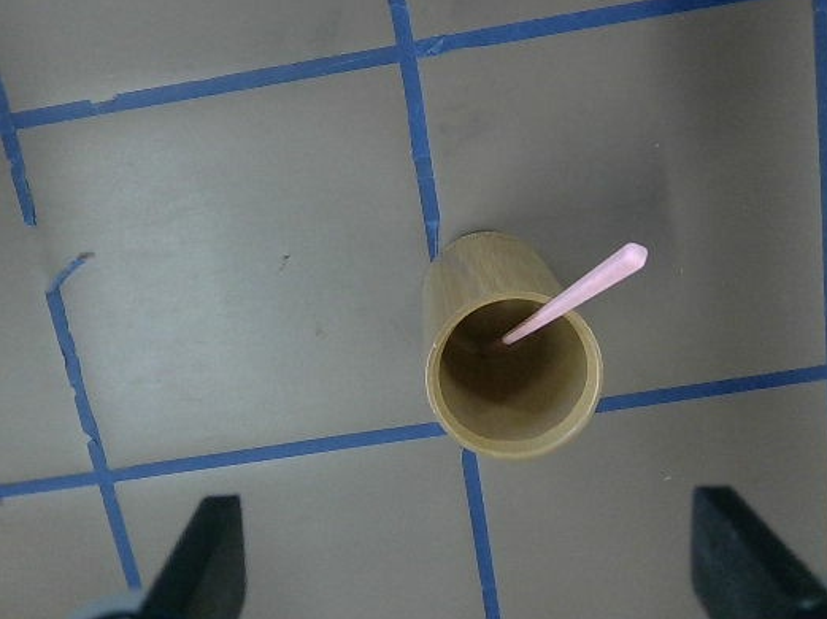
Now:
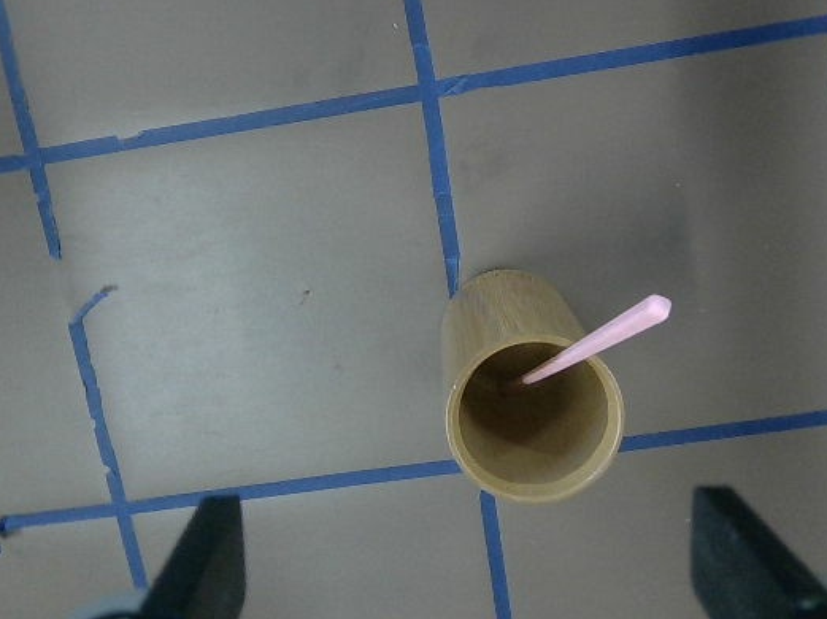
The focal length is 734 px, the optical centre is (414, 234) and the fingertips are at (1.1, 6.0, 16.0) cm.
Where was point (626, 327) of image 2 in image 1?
[603, 278]
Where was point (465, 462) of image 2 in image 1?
[446, 420]
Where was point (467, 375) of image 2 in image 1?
[447, 332]
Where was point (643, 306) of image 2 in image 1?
[619, 254]
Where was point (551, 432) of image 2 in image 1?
[531, 391]
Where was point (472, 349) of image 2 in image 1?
[452, 308]
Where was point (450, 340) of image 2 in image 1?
[430, 301]
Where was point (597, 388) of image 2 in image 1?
[576, 345]
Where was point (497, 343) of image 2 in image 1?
[476, 301]
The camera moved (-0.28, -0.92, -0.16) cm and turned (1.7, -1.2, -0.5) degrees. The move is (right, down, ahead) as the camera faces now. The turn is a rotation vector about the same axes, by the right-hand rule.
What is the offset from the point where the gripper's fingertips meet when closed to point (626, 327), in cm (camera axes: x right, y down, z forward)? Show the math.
Match in image 1: (603, 278)
Lens distortion: small
With the camera's turn undone = (603, 278) rotated by (-1.7, 1.2, 0.5) degrees = (619, 302)
Parallax in y = 302 − 327 = -25 px
Pixels from centre = 302 − 234 = 68 px
Depth = (focal length × move down − pixels from centre × move ahead) ÷ parallax = (734 × (-0.92) − 68 × (-0.16)) ÷ (-25) = (-675.28 − (-10.88)) ÷ (-25) = -664.4 ÷ (-25) = 26.6 cm
Right of the camera = (x − centre x) × depth ÷ focal length = (626 − 414) × 26.6 ÷ 734 = 7.7 cm
Down from the camera = (y − centre y) × depth ÷ focal length = (327 − 234) × 26.6 ÷ 734 = 3.4 cm
Offset = (right, down, depth) − fingertips = (7.7, 3.4, 26.6) − (1.1, 6.0, 16.0) = (6.6, -2.6, 10.6) cm
Between the fingers? no
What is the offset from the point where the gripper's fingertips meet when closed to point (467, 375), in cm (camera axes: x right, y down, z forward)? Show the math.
Match in image 1: (447, 332)
Lens distortion: small
With the camera's turn undone = (447, 332) rotated by (-1.7, 1.2, 0.5) degrees = (462, 355)
Parallax in y = 355 − 375 = -20 px
Pixels from centre = 355 − 234 = 121 px
Depth = (focal length × move down − pixels from centre × move ahead) ÷ parallax = (734 × (-0.92) − 121 × (-0.16)) ÷ (-20) = (-675.28 − (-19.36)) ÷ (-20) = -655.92 ÷ (-20) = 32.8 cm
Right of the camera = (x − centre x) × depth ÷ focal length = (467 − 414) × 32.8 ÷ 734 = 2.4 cm
Down from the camera = (y − centre y) × depth ÷ focal length = (375 − 234) × 32.8 ÷ 734 = 6.3 cm
Offset = (right, down, depth) − fingertips = (2.4, 6.3, 32.8) − (1.1, 6.0, 16.0) = (1.3, 0.3, 16.8) cm
Between the fingers? no
